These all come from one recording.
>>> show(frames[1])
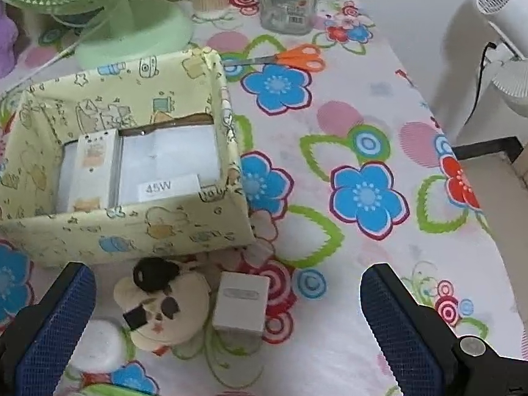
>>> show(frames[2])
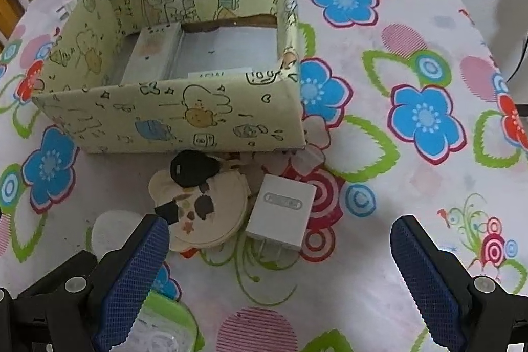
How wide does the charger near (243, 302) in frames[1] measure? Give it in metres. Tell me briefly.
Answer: Around 0.039 m across.
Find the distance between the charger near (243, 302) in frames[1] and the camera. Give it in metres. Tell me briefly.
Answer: Roughly 0.277 m.
